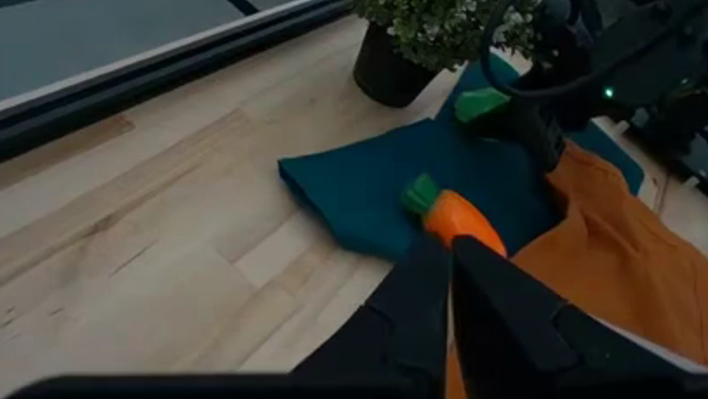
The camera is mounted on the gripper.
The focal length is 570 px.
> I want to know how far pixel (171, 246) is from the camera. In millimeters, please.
approx. 347 mm
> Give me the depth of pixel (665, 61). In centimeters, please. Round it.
approx. 36 cm
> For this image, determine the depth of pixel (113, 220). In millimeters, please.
approx. 344 mm
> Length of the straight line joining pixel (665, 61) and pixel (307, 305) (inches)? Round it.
approx. 11 in
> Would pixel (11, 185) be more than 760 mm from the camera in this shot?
no
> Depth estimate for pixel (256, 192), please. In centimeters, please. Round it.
approx. 40 cm
